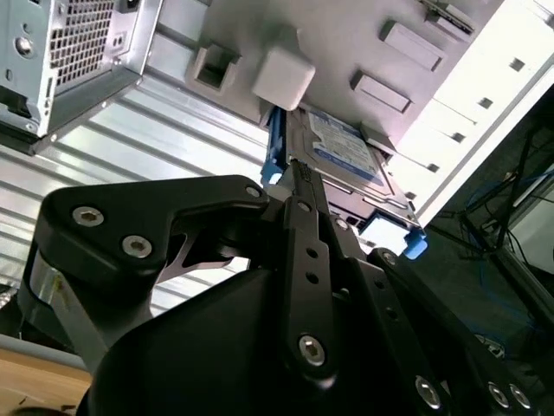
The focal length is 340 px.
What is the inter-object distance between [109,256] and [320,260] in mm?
54

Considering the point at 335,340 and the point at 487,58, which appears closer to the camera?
the point at 335,340

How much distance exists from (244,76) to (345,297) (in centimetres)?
26.8

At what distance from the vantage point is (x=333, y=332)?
73 mm

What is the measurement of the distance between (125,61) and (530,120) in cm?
128.5

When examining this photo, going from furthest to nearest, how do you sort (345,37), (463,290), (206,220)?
(463,290)
(345,37)
(206,220)

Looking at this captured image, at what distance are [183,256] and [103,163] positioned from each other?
1.060 ft

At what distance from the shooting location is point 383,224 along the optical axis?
0.716ft

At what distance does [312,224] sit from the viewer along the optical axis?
0.12m

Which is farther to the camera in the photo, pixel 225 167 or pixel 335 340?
pixel 225 167

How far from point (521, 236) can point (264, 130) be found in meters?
1.30

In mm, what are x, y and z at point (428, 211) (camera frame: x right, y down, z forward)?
(180, 7, 402)

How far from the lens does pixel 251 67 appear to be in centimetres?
31.3

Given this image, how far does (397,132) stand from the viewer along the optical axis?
0.34 m

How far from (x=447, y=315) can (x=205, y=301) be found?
0.244ft

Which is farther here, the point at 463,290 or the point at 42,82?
the point at 463,290

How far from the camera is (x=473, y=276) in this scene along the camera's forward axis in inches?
59.31

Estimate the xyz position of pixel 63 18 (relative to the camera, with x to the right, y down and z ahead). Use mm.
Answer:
(-99, -87, 158)

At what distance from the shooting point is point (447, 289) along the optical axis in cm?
155.3

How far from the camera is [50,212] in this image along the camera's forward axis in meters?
0.07

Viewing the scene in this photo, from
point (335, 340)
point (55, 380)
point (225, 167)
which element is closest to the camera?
point (335, 340)

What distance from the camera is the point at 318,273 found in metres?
0.09

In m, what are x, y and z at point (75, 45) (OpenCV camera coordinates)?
(-0.122, -0.097, 0.207)
